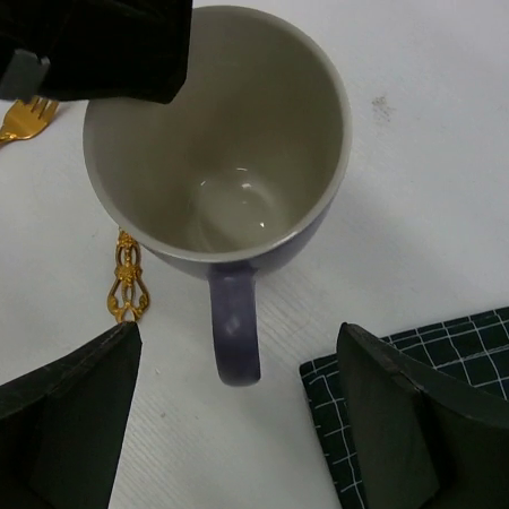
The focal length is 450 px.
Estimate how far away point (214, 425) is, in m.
0.26
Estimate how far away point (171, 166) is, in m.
0.18
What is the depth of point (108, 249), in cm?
27.9
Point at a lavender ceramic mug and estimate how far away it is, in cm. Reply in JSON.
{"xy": [221, 178], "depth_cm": 20.5}
